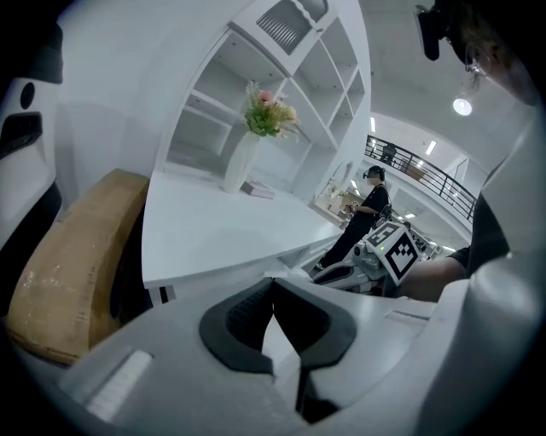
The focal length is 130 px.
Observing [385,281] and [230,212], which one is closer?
[385,281]

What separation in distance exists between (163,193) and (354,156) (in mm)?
2559

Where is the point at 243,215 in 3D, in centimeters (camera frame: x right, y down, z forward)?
(-8.1, -0.3, 33.9)

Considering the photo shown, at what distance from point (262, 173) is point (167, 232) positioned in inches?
32.23

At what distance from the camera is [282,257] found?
0.456 meters

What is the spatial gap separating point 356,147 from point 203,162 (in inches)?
90.21

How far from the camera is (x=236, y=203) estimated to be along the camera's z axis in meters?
0.385

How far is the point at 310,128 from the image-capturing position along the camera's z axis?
2.530ft

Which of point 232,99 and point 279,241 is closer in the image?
point 279,241

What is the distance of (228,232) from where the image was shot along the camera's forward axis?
237mm

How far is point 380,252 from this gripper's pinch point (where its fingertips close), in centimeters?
14.2

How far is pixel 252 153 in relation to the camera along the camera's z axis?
390 mm

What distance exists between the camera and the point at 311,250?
469 mm

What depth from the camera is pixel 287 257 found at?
1.469ft

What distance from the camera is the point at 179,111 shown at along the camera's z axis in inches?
9.89

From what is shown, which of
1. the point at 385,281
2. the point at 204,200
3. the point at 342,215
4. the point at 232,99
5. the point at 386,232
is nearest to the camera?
the point at 385,281

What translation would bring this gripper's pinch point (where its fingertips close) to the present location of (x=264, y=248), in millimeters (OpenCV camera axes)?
(-25, 10, 140)

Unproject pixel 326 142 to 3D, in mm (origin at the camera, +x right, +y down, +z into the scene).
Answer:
(408, -572, 878)

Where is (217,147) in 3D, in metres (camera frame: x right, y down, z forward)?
(-0.300, -0.364, 0.604)

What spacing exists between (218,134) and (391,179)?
16.430 feet

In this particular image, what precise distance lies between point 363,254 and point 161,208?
0.371 m

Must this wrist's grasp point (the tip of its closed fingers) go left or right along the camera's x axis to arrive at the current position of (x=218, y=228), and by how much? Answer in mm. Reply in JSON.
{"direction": "left", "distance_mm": 112}

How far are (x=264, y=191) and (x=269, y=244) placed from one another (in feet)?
1.179

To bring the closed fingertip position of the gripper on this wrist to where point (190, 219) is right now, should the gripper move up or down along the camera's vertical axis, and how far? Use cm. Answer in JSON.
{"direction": "up", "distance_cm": 4.8}

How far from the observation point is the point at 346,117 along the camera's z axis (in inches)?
32.93

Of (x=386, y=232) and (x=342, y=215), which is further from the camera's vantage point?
(x=342, y=215)

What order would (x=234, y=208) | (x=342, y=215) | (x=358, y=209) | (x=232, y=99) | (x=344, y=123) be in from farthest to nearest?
(x=342, y=215)
(x=358, y=209)
(x=344, y=123)
(x=232, y=99)
(x=234, y=208)
